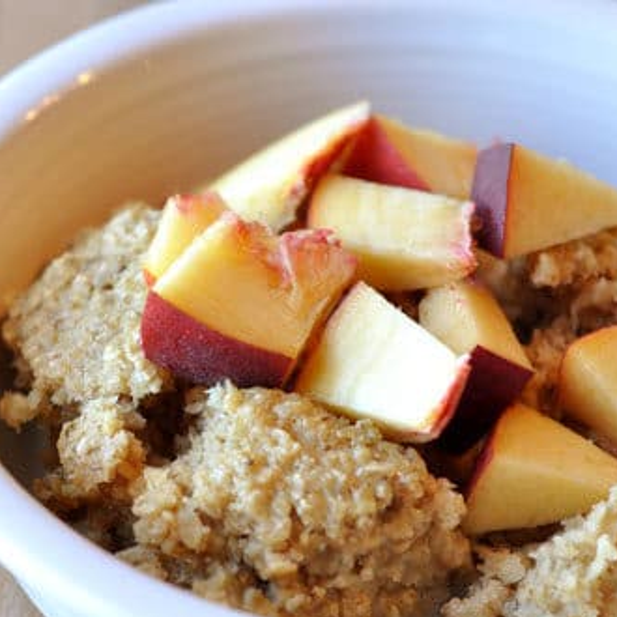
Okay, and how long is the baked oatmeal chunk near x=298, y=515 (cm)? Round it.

5 cm

